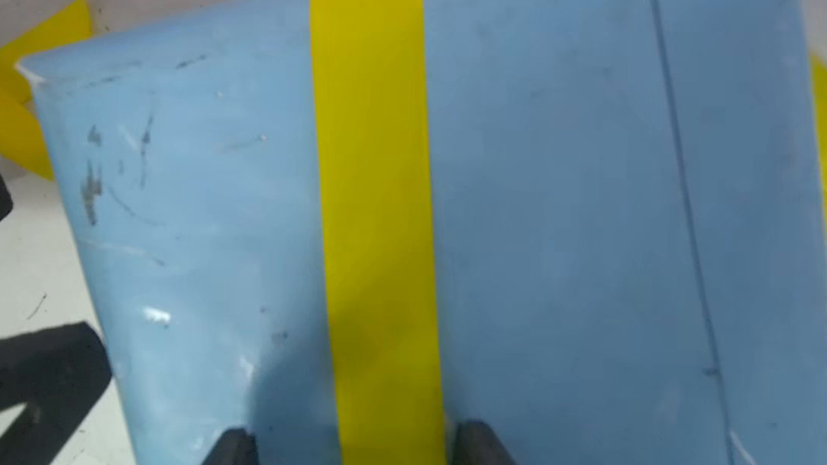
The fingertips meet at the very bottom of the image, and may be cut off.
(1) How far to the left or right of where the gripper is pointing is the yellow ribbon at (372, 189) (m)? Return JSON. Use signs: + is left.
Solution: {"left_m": -0.003}
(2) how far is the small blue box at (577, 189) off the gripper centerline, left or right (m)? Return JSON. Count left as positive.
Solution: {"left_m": -0.036}
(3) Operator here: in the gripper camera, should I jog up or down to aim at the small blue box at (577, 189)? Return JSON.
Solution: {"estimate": "up"}
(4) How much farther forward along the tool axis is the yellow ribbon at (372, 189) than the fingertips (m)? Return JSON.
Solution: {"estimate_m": 0.014}
